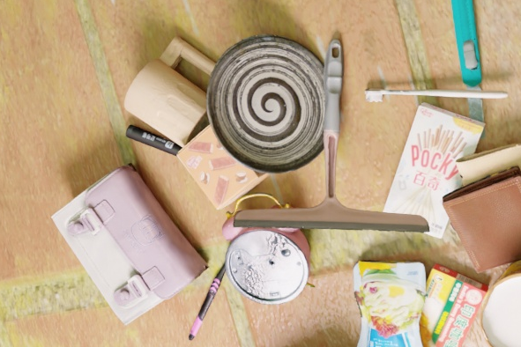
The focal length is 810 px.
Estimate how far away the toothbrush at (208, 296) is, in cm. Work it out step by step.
Edge pixels: (225, 262), (189, 340)
True size across the view ≈ 12.8 cm
Size in pixels = √((225 - 189)² + (340 - 262)²) = 86 px
Depth = focal length × true size / size in pixels = 810 × 12.8 / 86 = 120.6 cm
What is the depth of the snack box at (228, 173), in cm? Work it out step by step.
Edge pixels: (196, 134), (244, 195)
True size across the view ≈ 10.4 cm
Size in pixels = √((244 - 196)² + (195 - 134)²) = 78 px
Depth = focal length × true size / size in pixels = 810 × 10.4 / 78 = 108.0 cm
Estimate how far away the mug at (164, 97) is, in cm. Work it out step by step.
Edge pixels: (204, 53), (152, 130)
True size across the view ≈ 12.7 cm
Size in pixels = √((204 - 152)² + (130 - 53)²) = 93 px
Depth = focal length × true size / size in pixels = 810 × 12.7 / 93 = 110.6 cm
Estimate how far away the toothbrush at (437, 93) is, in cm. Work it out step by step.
Edge pixels: (365, 95), (508, 96)
True size across the view ≈ 17.8 cm
Size in pixels = √((508 - 365)² + (96 - 95)²) = 143 px
Depth = focal length × true size / size in pixels = 810 × 17.8 / 143 = 100.8 cm
